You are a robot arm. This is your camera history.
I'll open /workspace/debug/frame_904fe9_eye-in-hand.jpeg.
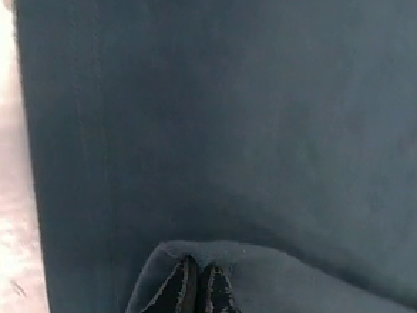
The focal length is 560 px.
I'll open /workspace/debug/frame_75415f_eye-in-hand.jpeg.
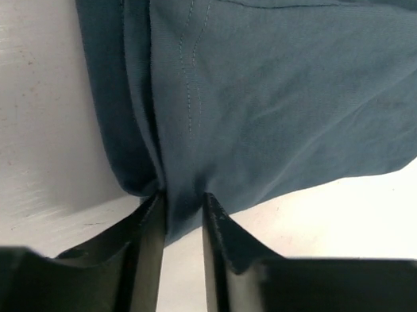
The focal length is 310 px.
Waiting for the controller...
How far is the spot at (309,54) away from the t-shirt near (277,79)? 0.8 inches
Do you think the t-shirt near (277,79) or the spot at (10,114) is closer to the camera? the spot at (10,114)
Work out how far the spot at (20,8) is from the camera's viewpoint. 3.9 inches
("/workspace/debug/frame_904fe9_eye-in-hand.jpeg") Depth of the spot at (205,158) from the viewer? 6.8 inches
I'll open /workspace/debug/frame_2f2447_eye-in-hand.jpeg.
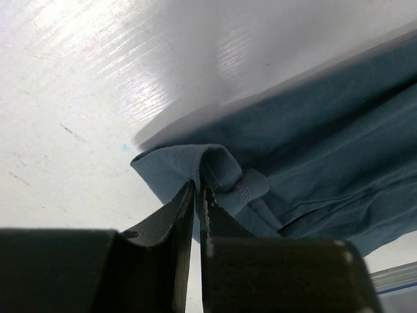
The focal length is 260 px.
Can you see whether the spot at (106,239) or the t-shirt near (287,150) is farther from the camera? the t-shirt near (287,150)
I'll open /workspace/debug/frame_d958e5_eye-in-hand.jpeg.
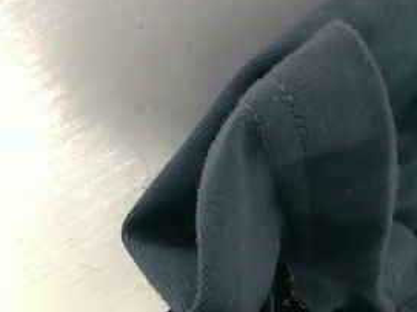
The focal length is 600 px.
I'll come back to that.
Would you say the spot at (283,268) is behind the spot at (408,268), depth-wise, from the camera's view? no
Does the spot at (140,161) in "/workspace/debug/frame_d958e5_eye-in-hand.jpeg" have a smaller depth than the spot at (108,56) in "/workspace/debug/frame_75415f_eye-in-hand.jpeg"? no
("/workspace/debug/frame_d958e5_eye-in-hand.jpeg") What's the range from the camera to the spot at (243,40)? 5.8 inches
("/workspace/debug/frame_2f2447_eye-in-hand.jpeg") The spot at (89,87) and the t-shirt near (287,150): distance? 5.1 inches
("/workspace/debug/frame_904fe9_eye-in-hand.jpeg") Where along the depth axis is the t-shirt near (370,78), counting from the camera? 7.0 inches
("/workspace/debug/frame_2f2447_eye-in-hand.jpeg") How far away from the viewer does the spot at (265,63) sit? 5.4 inches
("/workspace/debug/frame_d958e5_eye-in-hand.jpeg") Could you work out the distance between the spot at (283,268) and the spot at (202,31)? 2.3 inches
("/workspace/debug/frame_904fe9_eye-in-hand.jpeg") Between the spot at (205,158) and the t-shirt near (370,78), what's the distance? 2.3 inches
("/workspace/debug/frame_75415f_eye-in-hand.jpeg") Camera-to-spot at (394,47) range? 7.2 inches
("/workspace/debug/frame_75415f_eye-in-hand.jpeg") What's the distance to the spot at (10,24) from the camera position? 4.0 inches
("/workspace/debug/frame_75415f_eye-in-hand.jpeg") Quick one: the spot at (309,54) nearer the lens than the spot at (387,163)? yes
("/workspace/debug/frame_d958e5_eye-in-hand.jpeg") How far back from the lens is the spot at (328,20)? 5.6 inches
